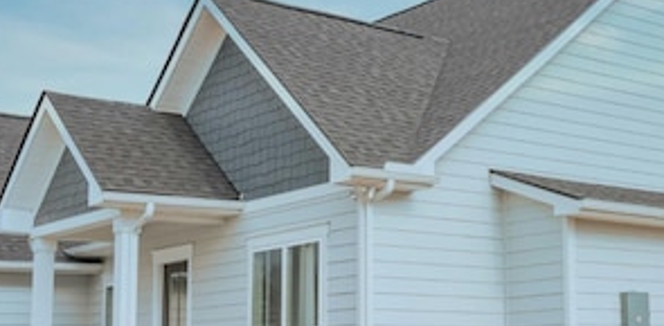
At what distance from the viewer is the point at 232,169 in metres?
13.9

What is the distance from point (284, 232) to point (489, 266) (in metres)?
2.26

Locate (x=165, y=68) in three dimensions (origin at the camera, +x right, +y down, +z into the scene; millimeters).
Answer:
(-2086, -1184, 14874)

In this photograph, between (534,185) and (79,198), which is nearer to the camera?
(534,185)

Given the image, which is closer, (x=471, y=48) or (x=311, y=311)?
(x=311, y=311)

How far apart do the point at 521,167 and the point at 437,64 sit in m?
2.43

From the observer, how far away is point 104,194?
12446 millimetres

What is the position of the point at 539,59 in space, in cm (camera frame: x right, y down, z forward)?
(233, -117, 1299)

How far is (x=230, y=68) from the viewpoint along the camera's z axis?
14363 millimetres

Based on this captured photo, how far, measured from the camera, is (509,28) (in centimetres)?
1460

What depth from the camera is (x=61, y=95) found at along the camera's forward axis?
14.5 metres

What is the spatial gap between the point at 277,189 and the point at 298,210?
0.46 meters

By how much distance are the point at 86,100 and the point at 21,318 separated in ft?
16.0

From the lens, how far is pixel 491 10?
1594 centimetres

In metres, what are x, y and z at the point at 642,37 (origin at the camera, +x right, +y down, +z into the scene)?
(3.85, -1.57, 14.23)

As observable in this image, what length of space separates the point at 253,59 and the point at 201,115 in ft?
5.64

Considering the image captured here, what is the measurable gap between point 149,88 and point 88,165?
2.56 meters

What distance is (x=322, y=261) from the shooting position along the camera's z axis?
39.8 feet

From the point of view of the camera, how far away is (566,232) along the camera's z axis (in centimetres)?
1188

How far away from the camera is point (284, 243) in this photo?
12716 mm
